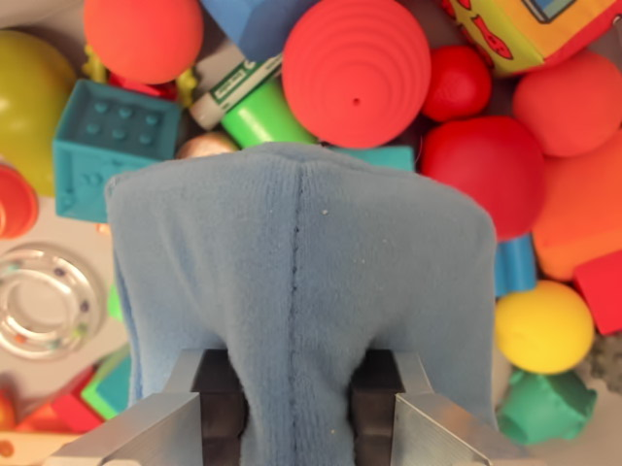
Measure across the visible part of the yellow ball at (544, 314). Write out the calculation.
Actual size ≈ 6.0 cm
Edge pixels: (544, 281), (544, 373)
Size in the image = 373 − 281 = 92 px
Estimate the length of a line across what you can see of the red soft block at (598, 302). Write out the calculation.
Actual size ≈ 4.5 cm
Edge pixels: (598, 258), (598, 328)
Size in the image = 328 − 258 = 70 px
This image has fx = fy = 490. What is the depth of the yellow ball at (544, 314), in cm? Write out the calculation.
Depth = focal length × actual size ÷ size in the image = 490 × 6.0 ÷ 92 = 32.0 cm
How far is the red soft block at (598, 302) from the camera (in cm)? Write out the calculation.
Depth = focal length × actual size ÷ size in the image = 490 × 4.5 ÷ 70 = 31.5 cm
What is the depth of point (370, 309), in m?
0.109
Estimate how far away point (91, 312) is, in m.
0.351
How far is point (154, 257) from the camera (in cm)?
11.1
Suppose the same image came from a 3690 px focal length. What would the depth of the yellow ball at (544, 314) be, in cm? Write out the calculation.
Depth = focal length × actual size ÷ size in the image = 3690 × 6.0 ÷ 92 = 240.7 cm
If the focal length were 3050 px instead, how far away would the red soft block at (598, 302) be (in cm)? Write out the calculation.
Depth = focal length × actual size ÷ size in the image = 3050 × 4.5 ÷ 70 = 196.1 cm
